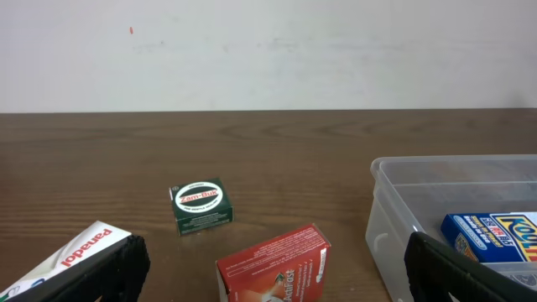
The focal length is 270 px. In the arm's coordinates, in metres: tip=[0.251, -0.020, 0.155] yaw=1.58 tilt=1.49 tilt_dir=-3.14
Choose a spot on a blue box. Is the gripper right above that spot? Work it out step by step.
Blue box: pixel (495, 237)
Going straight down, the gripper lands: below the picture
Gap right in the picture: about 0.234 m
Gap up in the picture: about 0.126 m
Picture right, in the arm's axes = (cos(yaw), sin(yaw)) = (cos(1.58), sin(1.58)) = (-0.009, 1.000)
Picture up, in the arm's axes = (-sin(yaw), cos(yaw)) = (-1.000, -0.009)
Move = gap right * picture right + gap up * picture up = 0.234 * (-0.009, 1.000) + 0.126 * (-1.000, -0.009) = (-0.128, 0.233) m
Target = tip + move = (0.251, -0.020) + (-0.128, 0.233) = (0.123, 0.213) m
Distance to move = sqrt((-0.128)^2 + 0.233^2) = 0.266 m
Lined up (within 0.02 m)? 0.266 >= 0.02, so no
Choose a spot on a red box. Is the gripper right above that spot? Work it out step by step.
Red box: pixel (274, 272)
Going straight down, the gripper lands: below the picture
Gap right in the picture: about 0.008 m
Gap up in the picture: about 0.059 m
Picture right, in the arm's axes = (cos(yaw), sin(yaw)) = (cos(1.58), sin(1.58)) = (-0.009, 1.000)
Picture up, in the arm's axes = (-sin(yaw), cos(yaw)) = (-1.000, -0.009)
Move = gap right * picture right + gap up * picture up = 0.008 * (-0.009, 1.000) + 0.059 * (-1.000, -0.009) = (-0.059, 0.007) m
Target = tip + move = (0.251, -0.020) + (-0.059, 0.007) = (0.192, -0.013) m
Distance to move = sqrt((-0.059)^2 + 0.007^2) = 0.059 m
Lined up (within 0.02 m)? 0.059 >= 0.02, so no
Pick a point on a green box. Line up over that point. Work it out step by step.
Green box: pixel (202, 205)
Going straight down, the gripper lands: below the picture
Gap right in the picture: about -0.071 m
Gap up in the picture: about 0.172 m
Picture right, in the arm's axes = (cos(yaw), sin(yaw)) = (cos(1.58), sin(1.58)) = (-0.009, 1.000)
Picture up, in the arm's axes = (-sin(yaw), cos(yaw)) = (-1.000, -0.009)
Move = gap right * picture right + gap up * picture up = -0.071 * (-0.009, 1.000) + 0.172 * (-1.000, -0.009) = (-0.171, -0.073) m
Target = tip + move = (0.251, -0.020) + (-0.171, -0.073) = (0.080, -0.093) m
Distance to move = sqrt((-0.171)^2 + (-0.073)^2) = 0.186 m
Lined up before moving (within 0.02 m)? 0.186 >= 0.02, so no
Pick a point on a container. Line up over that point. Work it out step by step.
Container: pixel (430, 187)
Going straight down, the gripper lands: below the picture
Gap right in the picture: about 0.174 m
Gap up in the picture: about 0.162 m
Picture right, in the arm's axes = (cos(yaw), sin(yaw)) = (cos(1.58), sin(1.58)) = (-0.009, 1.000)
Picture up, in the arm's axes = (-sin(yaw), cos(yaw)) = (-1.000, -0.009)
Move = gap right * picture right + gap up * picture up = 0.174 * (-0.009, 1.000) + 0.162 * (-1.000, -0.009) = (-0.164, 0.173) m
Target = tip + move = (0.251, -0.020) + (-0.164, 0.173) = (0.087, 0.153) m
Distance to move = sqrt((-0.164)^2 + 0.173^2) = 0.238 m
Lined up before moving (within 0.02 m)? 0.238 >= 0.02, so no
